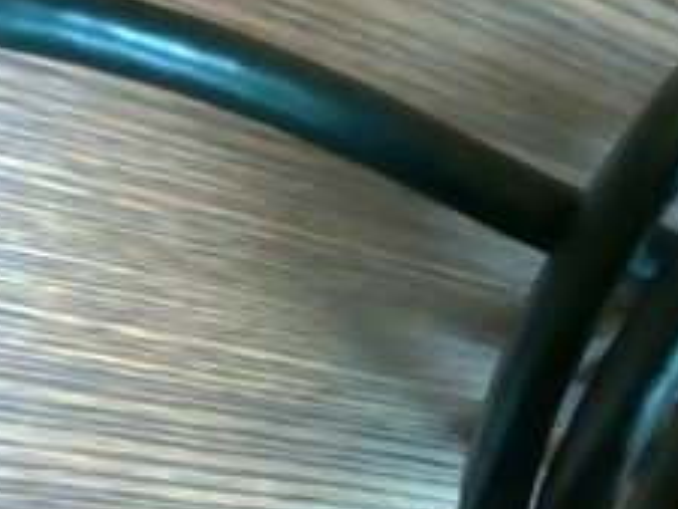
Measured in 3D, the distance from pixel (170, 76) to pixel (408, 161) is 2 centimetres.
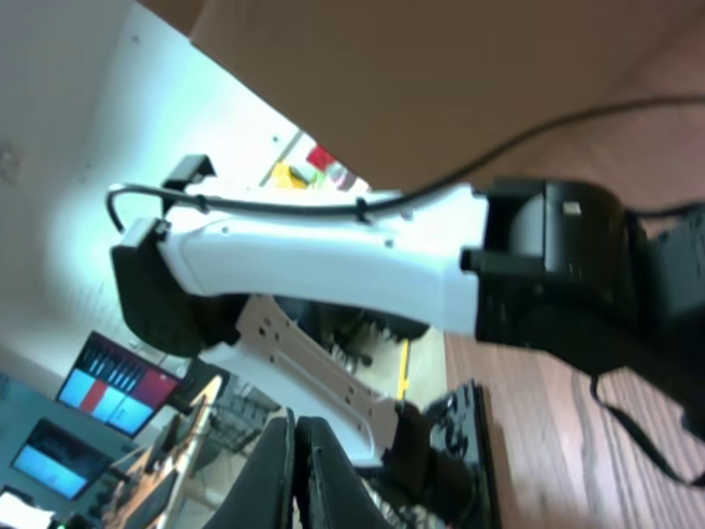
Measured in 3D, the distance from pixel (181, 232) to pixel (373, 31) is 61 centimetres.
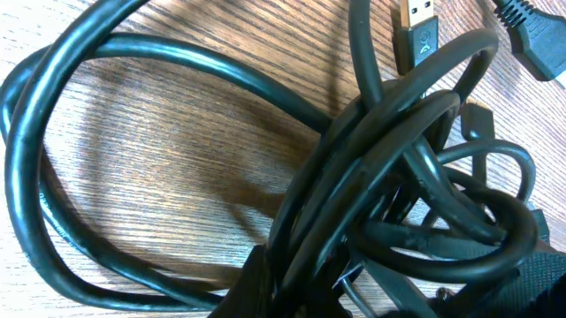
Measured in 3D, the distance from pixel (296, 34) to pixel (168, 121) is 5 centimetres.
